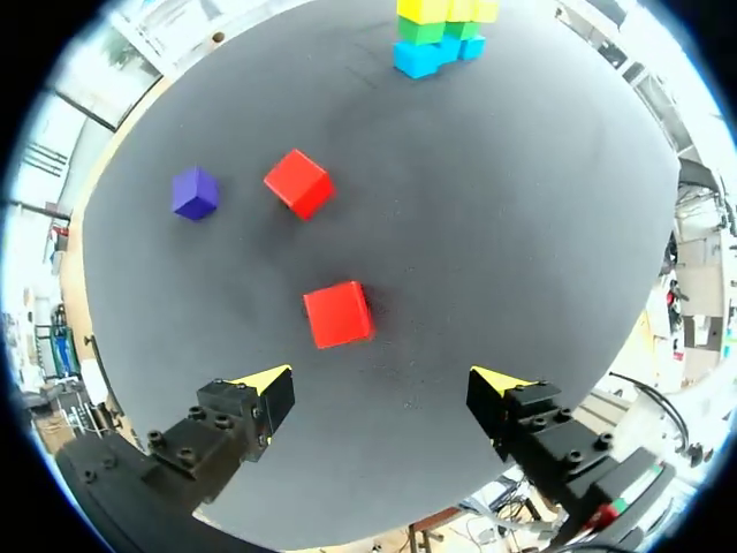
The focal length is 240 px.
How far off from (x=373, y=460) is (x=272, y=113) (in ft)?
0.989

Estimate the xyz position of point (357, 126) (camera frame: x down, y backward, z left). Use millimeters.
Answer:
(-122, -162, 17)

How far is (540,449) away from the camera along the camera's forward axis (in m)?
0.043

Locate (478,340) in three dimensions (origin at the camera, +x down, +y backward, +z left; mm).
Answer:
(40, -151, -67)

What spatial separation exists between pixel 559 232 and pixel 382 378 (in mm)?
177

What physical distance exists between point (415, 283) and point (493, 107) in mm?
180

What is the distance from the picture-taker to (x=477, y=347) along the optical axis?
0.151 m

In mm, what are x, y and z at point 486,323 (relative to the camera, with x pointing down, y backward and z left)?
(28, -152, -72)

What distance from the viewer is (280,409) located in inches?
3.46

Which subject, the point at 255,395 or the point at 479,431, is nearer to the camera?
the point at 255,395

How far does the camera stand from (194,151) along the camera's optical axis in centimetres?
16.4

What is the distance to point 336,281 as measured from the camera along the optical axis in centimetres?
15.5

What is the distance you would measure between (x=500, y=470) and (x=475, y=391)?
14.0 cm

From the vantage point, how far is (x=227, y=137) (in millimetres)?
164

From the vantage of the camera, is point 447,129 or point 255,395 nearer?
point 255,395

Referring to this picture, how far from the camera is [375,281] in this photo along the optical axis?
0.155 m

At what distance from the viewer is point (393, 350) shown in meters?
0.152

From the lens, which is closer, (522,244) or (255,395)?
(255,395)

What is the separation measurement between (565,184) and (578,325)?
0.123m

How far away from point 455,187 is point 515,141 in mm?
83

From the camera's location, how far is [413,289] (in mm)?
154
